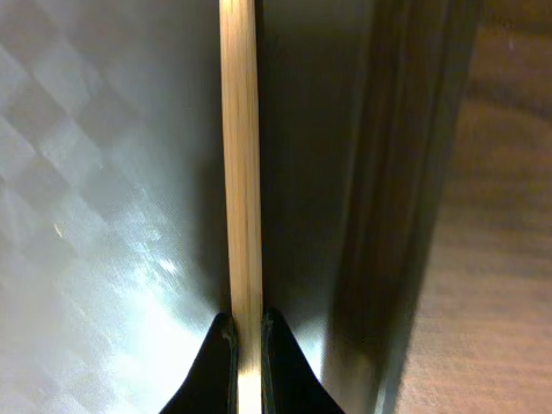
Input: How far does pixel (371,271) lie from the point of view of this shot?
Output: 3.8 in
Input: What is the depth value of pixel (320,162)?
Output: 3.5 in
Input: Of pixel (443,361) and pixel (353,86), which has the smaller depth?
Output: Pixel (353,86)
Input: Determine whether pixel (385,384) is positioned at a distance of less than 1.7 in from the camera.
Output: No
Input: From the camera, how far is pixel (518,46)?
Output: 3.2 in
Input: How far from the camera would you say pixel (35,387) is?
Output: 4.3 in
